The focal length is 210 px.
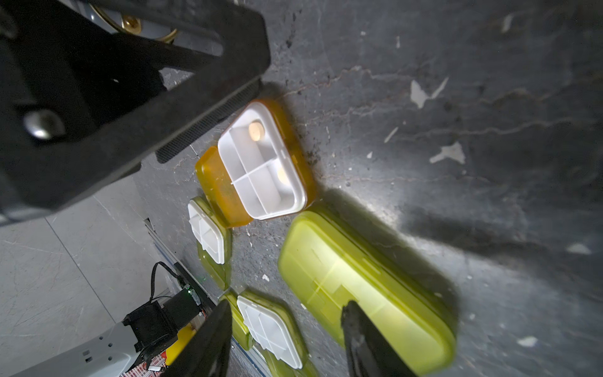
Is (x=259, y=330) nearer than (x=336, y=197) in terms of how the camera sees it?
No

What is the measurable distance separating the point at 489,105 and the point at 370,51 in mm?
48

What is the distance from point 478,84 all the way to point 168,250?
2.179 ft

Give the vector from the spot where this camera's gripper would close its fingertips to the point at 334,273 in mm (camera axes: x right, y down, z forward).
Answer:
(25, -5, 28)

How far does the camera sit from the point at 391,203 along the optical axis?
108 millimetres

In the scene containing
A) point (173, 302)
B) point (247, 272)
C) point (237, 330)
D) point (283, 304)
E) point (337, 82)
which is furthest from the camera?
point (173, 302)

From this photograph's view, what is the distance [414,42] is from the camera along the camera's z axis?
0.080 metres

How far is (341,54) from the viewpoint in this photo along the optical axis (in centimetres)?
9.8

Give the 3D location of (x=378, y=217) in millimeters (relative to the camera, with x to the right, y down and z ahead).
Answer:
(48, 15, 116)

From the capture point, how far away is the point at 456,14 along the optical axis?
0.070m

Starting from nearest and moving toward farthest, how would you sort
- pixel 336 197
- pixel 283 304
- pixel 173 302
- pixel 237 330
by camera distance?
pixel 237 330 < pixel 336 197 < pixel 283 304 < pixel 173 302

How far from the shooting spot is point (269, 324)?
0.230m

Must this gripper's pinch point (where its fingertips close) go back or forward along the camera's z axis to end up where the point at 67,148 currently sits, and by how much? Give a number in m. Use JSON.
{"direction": "back", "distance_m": 0.041}

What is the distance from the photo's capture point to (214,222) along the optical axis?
0.239 m

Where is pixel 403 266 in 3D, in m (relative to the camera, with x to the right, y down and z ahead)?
(0.063, 0.040, 0.117)

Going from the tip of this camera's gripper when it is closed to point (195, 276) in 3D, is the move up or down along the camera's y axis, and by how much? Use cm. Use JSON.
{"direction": "down", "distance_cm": 12.7}

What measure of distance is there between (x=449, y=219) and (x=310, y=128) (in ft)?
0.265

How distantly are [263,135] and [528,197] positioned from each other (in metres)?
0.119

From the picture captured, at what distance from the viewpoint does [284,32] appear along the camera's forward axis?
0.113 metres

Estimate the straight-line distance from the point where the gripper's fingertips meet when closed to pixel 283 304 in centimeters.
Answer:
15.1

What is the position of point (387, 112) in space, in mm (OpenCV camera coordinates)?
(43, -32, 94)

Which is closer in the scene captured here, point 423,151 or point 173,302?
point 423,151

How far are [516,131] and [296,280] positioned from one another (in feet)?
0.443

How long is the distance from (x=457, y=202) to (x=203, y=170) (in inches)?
8.24

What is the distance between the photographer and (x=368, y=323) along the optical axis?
0.078 meters

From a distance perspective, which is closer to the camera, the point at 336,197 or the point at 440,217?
the point at 440,217

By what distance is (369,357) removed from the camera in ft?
0.227
